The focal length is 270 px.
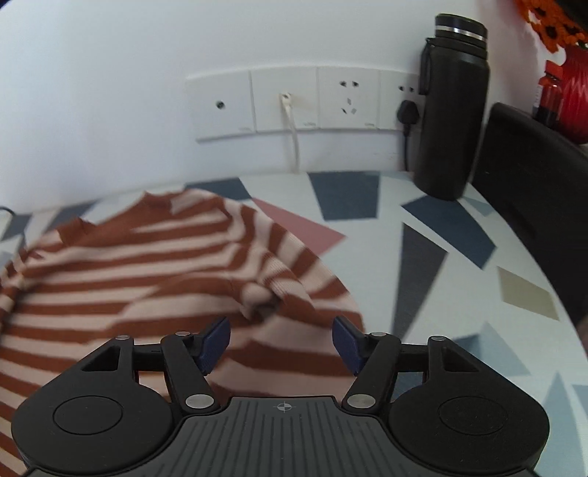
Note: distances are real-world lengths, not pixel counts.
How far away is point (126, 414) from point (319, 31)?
0.40 metres

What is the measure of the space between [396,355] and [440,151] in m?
0.32

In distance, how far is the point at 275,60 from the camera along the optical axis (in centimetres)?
29.2

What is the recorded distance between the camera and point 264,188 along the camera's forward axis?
363mm

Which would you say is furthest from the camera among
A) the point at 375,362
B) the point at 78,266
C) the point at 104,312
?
the point at 78,266

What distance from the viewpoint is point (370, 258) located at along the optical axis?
0.26m

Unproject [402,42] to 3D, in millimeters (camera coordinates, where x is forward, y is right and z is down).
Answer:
(266, 167, -292)

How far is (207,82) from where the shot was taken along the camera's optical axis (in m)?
0.30

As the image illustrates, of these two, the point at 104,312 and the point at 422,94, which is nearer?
the point at 104,312

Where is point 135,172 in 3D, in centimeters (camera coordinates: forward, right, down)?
(38.3, -23.3, -13.2)

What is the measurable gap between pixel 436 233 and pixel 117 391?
12.46 inches

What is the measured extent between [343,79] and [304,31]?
0.281ft

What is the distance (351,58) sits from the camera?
11.37 inches

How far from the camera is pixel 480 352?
0.17m

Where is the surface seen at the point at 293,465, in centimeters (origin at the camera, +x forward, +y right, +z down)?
(3.9, 0.2, 3.8)

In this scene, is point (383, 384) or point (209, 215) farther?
point (209, 215)

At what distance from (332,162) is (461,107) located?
210mm

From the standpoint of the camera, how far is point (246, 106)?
330 mm

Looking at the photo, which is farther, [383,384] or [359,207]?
[359,207]

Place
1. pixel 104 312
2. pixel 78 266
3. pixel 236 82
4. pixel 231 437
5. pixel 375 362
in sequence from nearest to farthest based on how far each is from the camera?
pixel 231 437 → pixel 375 362 → pixel 104 312 → pixel 78 266 → pixel 236 82

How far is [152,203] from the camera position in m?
0.33

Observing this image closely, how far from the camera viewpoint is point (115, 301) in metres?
0.22

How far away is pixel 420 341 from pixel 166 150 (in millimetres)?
400
